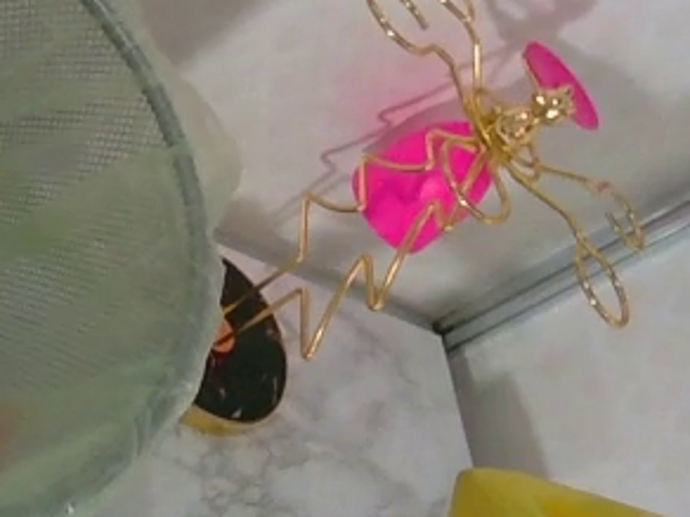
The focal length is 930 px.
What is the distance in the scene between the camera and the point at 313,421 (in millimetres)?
786

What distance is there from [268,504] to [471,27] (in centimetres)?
37.9

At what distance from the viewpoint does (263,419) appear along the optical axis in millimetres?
711

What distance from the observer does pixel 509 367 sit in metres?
1.023

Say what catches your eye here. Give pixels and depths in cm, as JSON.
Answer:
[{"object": "bin", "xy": [36, 114], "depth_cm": 36.9}]

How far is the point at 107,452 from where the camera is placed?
252 millimetres

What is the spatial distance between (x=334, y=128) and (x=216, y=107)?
3.96 inches

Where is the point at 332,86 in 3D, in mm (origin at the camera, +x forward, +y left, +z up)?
(706, 11, 131)

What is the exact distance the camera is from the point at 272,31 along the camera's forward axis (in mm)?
646

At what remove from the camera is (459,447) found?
0.936m

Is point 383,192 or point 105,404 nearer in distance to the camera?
point 105,404

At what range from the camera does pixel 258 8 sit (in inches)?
24.58

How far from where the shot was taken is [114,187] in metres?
0.355

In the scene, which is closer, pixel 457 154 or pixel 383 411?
pixel 457 154

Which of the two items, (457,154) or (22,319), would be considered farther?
(457,154)

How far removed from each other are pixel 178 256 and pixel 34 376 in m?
0.088

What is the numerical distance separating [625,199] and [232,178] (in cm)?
61.5

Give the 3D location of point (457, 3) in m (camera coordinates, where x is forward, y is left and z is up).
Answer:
(0.656, -0.076, 0.177)
